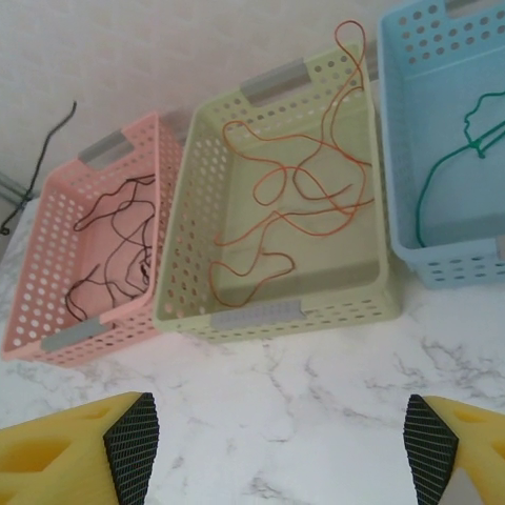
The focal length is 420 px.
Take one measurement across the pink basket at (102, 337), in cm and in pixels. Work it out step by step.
Actual span: about 31.0 cm
Edge pixels: (76, 365), (107, 137)
Span in pixels = sqrt((107 - 76)^2 + (365 - 137)^2) = 230 px
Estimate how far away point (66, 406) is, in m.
0.480
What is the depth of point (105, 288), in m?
0.542
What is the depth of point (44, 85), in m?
0.584
